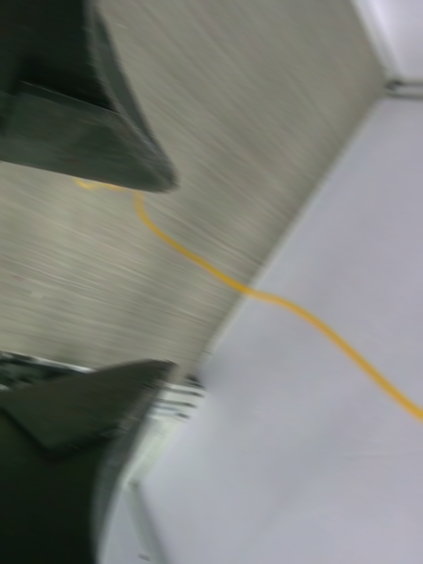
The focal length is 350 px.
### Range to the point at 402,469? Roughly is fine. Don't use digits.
forty-seven centimetres

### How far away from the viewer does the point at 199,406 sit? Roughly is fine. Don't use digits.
seventy-five centimetres

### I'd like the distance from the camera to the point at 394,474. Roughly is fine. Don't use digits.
forty-seven centimetres

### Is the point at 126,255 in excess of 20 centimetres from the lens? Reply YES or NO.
YES

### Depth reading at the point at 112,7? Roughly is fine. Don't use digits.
thirty-seven centimetres

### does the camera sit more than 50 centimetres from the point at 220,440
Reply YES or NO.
YES

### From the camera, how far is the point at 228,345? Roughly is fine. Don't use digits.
seventy-five centimetres

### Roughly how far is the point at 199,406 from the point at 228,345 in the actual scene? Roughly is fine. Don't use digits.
fifteen centimetres

